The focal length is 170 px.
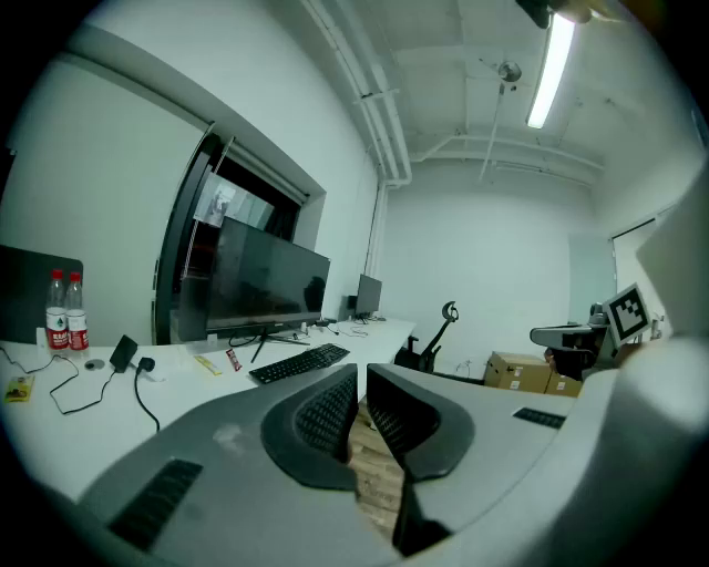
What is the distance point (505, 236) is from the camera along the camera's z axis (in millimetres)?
1778

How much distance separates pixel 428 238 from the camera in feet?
7.071

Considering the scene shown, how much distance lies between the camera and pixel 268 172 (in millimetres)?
861

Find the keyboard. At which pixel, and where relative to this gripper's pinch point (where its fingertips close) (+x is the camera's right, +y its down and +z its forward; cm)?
(298, 362), offset (-20.4, 22.1, 41.8)

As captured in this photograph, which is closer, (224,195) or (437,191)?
(224,195)

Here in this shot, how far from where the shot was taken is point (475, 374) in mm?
1769

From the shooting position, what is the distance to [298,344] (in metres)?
0.742

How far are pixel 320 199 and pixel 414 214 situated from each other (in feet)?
5.234

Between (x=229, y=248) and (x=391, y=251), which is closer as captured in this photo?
(x=229, y=248)

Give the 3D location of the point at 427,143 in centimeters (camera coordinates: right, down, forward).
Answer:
(106.6, -208.8, 195.7)

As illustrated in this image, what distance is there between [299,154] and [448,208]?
2079 mm

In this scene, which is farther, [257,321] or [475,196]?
[475,196]

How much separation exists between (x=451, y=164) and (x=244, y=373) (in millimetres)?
3302

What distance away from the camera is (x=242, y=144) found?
2.121 feet

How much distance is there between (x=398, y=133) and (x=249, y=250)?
6.102ft

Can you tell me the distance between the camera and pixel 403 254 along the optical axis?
2254 millimetres

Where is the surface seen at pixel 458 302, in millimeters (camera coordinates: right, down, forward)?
(1319, 258, 1954)

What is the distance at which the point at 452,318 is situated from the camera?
4.350 feet
